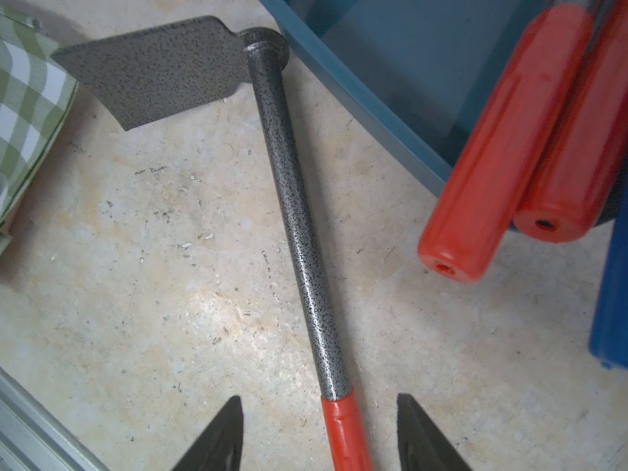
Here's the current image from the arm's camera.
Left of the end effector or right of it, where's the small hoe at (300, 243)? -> left
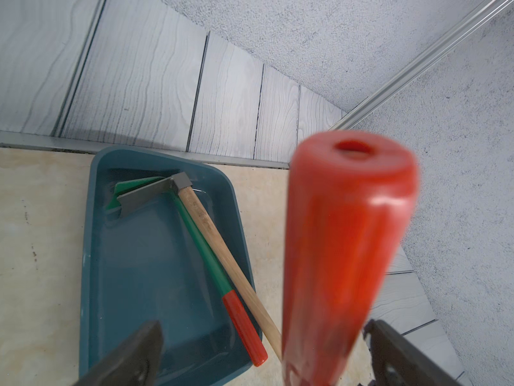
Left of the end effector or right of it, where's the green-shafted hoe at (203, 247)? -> left
